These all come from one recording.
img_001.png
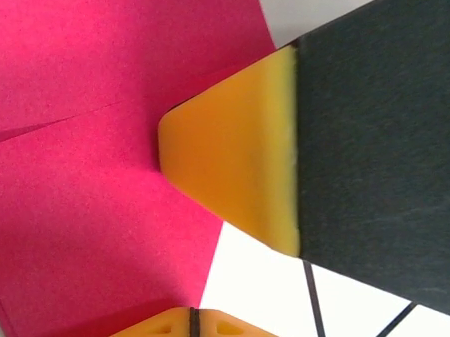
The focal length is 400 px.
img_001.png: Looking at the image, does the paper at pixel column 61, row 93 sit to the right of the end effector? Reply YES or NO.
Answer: NO
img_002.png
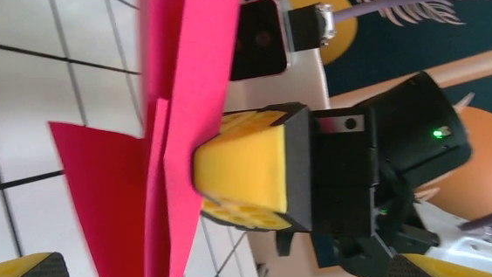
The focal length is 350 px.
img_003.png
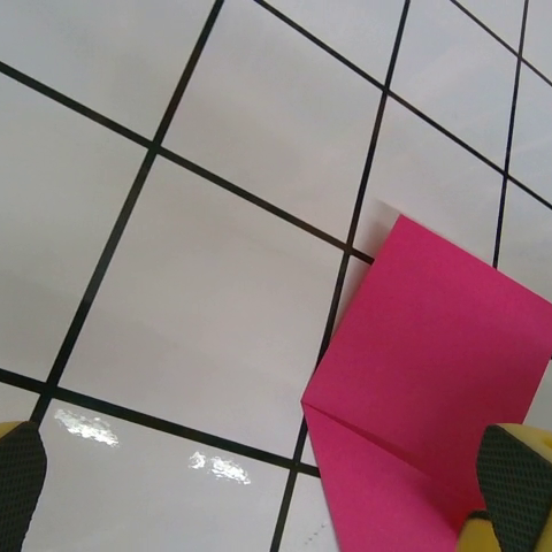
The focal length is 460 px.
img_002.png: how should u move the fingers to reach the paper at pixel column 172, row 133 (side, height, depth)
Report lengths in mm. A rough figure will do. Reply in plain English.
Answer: About 18 millimeters to the left, 25 millimeters up and 35 millimeters forward.
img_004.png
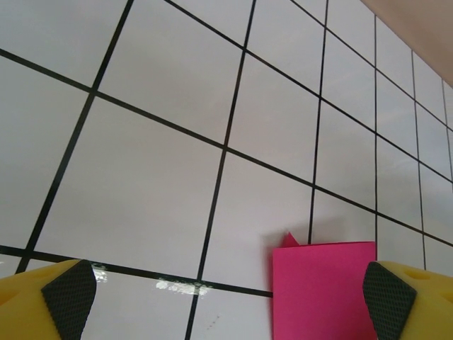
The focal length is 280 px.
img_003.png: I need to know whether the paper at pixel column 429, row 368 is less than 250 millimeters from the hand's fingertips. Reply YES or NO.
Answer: YES
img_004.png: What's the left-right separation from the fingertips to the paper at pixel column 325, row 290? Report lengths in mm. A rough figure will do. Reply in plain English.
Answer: Roughly 78 millimeters to the right for the paper at pixel column 325, row 290.
